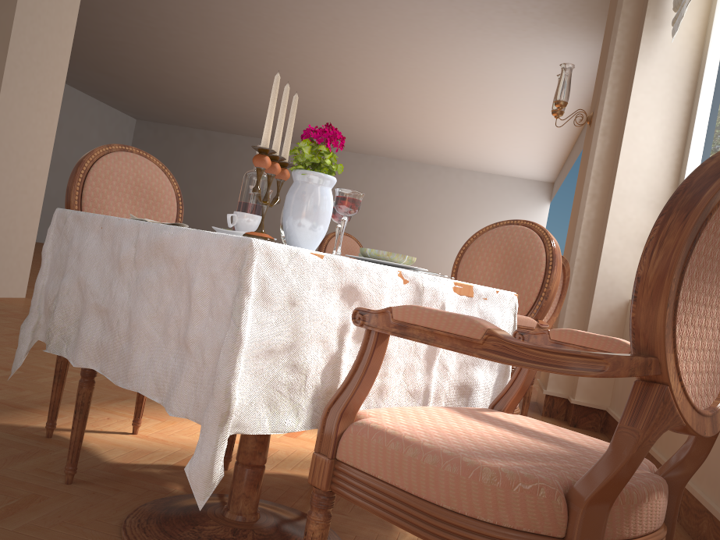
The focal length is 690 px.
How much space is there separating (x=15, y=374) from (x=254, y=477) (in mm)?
1703

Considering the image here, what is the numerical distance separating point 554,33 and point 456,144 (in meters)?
7.37

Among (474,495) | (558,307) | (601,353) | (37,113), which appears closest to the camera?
(601,353)

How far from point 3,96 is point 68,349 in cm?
414

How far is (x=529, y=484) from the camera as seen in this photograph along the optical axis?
91 cm

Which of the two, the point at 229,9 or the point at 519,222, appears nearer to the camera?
the point at 519,222

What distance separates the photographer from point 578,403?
4.04 meters

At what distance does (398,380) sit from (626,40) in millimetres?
3709

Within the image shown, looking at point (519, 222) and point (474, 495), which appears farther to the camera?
point (519, 222)

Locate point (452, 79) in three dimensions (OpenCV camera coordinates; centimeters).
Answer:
(149, -304, 1109)

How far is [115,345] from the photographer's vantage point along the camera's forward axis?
1.31 meters

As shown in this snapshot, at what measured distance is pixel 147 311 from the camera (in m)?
1.24

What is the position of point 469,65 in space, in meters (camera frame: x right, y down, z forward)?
(1.63, -3.02, 10.26)

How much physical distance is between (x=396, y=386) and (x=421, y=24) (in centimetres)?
843

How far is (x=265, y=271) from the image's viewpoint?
1078mm

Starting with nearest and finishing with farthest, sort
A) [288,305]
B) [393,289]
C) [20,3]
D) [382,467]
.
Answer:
[382,467] → [288,305] → [393,289] → [20,3]

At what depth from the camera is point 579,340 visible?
133 cm

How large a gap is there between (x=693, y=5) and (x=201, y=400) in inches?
160

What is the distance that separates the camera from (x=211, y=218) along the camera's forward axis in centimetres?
2010

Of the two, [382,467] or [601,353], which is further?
[382,467]

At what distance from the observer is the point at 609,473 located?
34.5 inches

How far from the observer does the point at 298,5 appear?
914 cm

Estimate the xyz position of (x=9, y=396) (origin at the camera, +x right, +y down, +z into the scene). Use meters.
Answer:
(-1.25, 0.45, 2.47)
